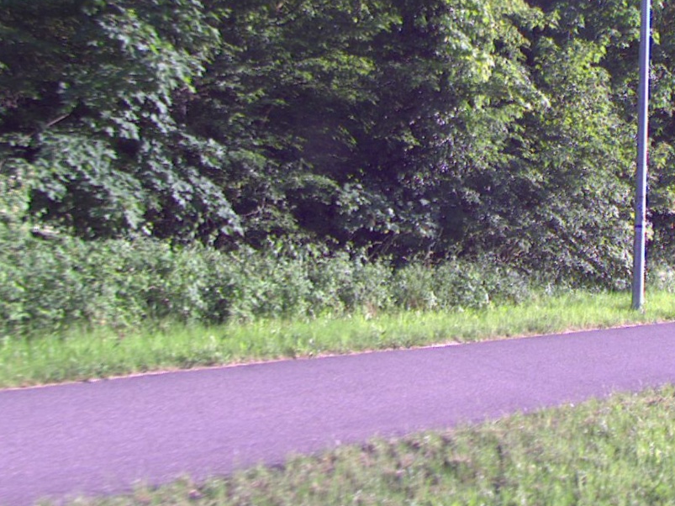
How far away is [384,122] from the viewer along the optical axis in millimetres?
12571

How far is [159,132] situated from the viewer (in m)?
10.8

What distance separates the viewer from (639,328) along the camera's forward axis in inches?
462

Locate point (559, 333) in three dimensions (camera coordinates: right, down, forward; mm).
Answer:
(2957, 1024, 10958)

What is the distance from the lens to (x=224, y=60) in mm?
11401

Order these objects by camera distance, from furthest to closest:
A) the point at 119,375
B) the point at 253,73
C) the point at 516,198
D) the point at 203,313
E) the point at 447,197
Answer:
the point at 516,198, the point at 447,197, the point at 253,73, the point at 203,313, the point at 119,375

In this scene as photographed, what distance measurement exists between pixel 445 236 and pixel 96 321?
661cm

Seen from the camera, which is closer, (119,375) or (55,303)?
(119,375)

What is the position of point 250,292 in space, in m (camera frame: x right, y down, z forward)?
(-1.00, 0.43, 9.88)

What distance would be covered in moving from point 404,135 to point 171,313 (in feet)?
15.5

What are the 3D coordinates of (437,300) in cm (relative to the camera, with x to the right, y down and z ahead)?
(138, 62, 1132)

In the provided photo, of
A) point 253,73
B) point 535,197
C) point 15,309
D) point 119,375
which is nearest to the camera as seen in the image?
point 119,375

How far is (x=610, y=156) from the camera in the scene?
14.4m

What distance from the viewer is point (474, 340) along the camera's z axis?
33.0 feet

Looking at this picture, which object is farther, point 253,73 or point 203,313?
point 253,73

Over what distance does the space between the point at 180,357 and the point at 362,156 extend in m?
6.90

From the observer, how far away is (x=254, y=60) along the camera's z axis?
14069 mm

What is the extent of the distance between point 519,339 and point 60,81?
6.48 meters

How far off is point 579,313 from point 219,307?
5.29 m

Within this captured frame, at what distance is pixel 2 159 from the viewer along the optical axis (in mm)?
11354

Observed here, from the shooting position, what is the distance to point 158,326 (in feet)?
30.5

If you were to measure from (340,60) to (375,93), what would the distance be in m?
3.46

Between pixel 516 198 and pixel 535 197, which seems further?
pixel 516 198
